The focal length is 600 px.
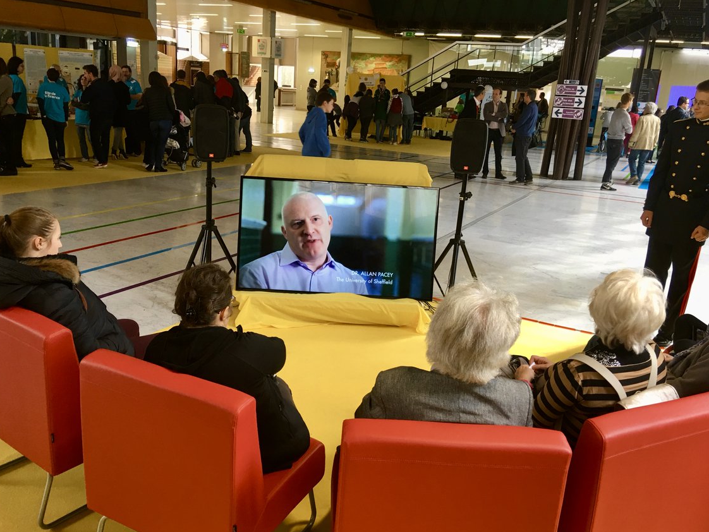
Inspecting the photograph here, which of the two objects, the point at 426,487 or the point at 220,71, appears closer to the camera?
the point at 426,487

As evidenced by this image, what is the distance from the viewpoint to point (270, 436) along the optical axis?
6.13 ft

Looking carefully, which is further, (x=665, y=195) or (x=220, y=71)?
(x=220, y=71)

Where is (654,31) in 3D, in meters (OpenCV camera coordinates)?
(7.87, -6.15, 15.85)

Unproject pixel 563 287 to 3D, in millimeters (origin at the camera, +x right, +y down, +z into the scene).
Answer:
(1814, 184, 5207)

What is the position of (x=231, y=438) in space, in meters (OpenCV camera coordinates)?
(-0.31, 0.43, 1.49)

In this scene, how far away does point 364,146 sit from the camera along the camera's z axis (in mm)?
14928

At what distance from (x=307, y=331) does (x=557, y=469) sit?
251 cm

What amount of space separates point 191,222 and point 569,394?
17.6 feet

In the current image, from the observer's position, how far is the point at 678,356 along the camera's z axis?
2.57 meters

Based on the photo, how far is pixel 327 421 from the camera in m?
2.85

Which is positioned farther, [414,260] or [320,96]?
[320,96]

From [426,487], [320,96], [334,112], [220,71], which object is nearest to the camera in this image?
[426,487]

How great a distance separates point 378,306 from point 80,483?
2058mm

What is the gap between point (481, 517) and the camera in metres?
1.50

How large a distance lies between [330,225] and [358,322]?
2.18 ft

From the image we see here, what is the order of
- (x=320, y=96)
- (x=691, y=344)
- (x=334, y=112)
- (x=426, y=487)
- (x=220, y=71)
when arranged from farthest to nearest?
(x=334, y=112)
(x=220, y=71)
(x=320, y=96)
(x=691, y=344)
(x=426, y=487)

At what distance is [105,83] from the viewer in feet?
29.1

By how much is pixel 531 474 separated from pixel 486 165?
1041cm

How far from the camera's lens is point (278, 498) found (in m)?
1.82

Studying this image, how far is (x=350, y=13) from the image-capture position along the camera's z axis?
19.5 m

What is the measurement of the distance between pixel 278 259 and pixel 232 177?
19.4ft

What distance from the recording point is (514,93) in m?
20.2
